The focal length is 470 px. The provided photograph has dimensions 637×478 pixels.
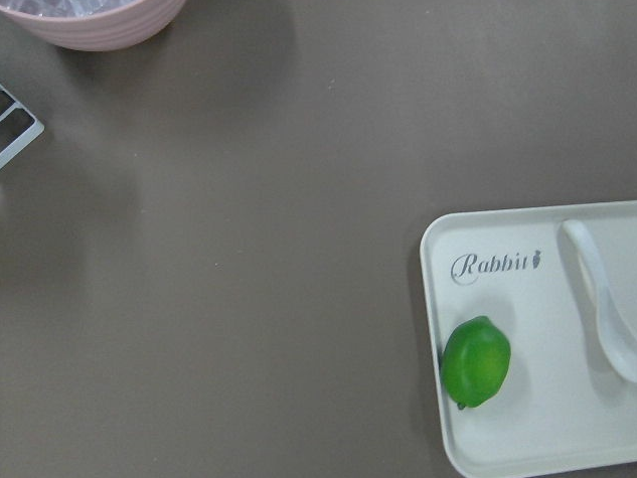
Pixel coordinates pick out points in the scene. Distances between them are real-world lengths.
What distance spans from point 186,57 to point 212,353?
0.272 m

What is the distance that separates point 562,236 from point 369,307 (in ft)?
0.639

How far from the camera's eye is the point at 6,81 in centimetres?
41.8

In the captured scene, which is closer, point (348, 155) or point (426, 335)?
point (426, 335)

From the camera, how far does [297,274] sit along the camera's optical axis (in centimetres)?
40.4

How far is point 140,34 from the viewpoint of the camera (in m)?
0.387

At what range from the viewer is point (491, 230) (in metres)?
0.429

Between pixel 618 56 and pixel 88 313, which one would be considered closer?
pixel 88 313

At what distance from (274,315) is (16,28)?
0.354m

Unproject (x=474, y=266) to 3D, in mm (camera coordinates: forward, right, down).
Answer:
(420, 140, 24)

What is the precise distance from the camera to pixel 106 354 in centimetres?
37.6

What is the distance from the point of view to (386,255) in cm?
41.6

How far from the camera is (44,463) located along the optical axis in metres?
0.354

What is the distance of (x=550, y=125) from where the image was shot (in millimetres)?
461

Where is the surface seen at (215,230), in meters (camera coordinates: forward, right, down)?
(0.406, -0.089, -0.007)

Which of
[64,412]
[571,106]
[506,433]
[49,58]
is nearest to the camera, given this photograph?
[64,412]

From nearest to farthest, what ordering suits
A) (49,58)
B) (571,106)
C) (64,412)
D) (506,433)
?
(64,412) → (506,433) → (49,58) → (571,106)

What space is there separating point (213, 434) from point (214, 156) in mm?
234

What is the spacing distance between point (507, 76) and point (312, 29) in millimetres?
200

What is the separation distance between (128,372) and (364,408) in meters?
0.193

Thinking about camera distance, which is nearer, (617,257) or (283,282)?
(283,282)

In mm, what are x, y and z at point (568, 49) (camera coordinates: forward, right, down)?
(482, 258, -196)

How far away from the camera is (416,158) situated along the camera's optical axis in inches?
17.28
